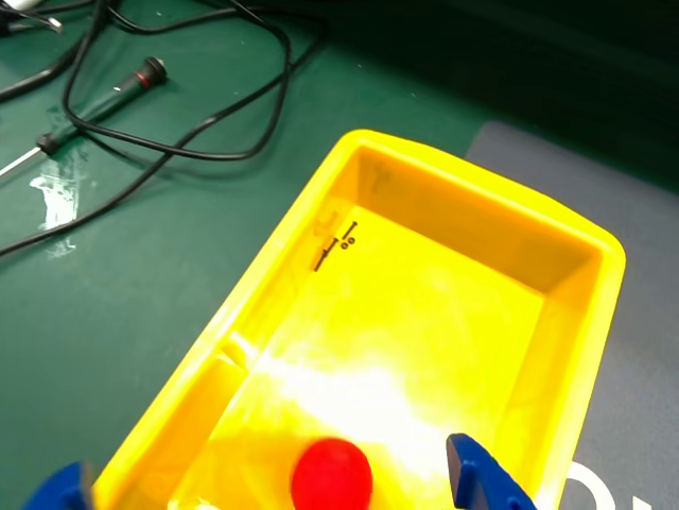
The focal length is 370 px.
Input: How far back from the lens is the point at (448, 328)? I need it in millimeters. No need to be exact.
Output: 221
Input: What depth does the camera see the point at (408, 71) at? I need it in millimeters. No need to be exact.
Output: 312
Input: Estimate the camera's range to the point at (530, 122). I need it in millimeters. No need to be exact.
Output: 289
Input: Find the distance between the point at (142, 306) and the camera. I need it in millimeters. No need to be exact.
Output: 229
Input: Camera-to-point at (567, 413) range? I need it in millimeters. No need to be exact.
Output: 150
Input: If I'm looking through this camera, how far away is the point at (221, 274)? I need it in millimeters. No need to be exact.
Output: 238
Input: Let me know the depth of the point at (433, 387). I need it in millimeters. No need to be exact.
Output: 208
